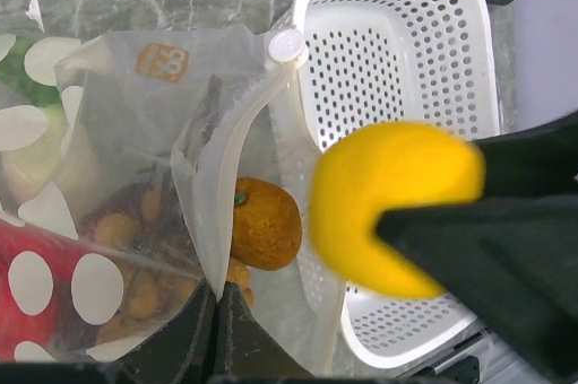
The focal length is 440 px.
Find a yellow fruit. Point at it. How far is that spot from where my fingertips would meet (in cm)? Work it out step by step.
Where the fingertips would meet: pixel (222, 291), depth ≈ 14.9 cm
Yellow fruit: pixel (391, 165), depth ≈ 16.4 cm
Ahead = object depth − fingertip depth = 16.4 − 14.9 = 1.5 cm
Right of the fingertips ≈ 6.2 cm
Down from the fingertips ≈ -4.5 cm
Distance = √(ahead² + right² + down²) = √(1.5² + 6.2² + (-4.5)²) = 7.8 cm
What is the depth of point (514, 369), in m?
0.675
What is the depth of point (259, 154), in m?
0.400
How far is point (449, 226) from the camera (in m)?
0.148
